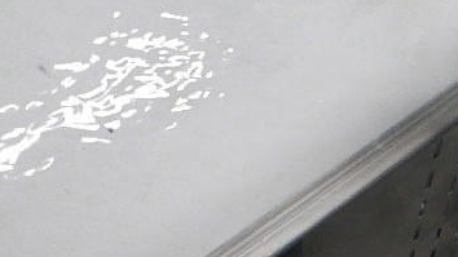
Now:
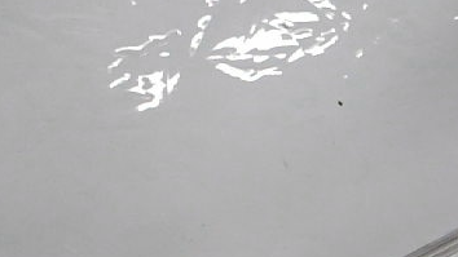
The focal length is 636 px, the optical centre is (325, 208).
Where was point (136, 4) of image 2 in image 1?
out of view
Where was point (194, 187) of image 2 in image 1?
out of view
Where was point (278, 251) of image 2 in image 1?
out of view
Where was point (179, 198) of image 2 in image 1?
out of view
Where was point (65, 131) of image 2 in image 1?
out of view
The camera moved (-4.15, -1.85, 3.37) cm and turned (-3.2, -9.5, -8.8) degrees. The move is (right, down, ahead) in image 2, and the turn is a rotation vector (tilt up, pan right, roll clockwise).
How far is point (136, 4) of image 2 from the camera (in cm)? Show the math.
Match in image 1: out of view, so can't triangulate
Depth by eye: about 20.3 cm
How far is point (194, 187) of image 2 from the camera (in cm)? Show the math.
Match in image 1: out of view, so can't triangulate
Depth by eye: about 22.5 cm
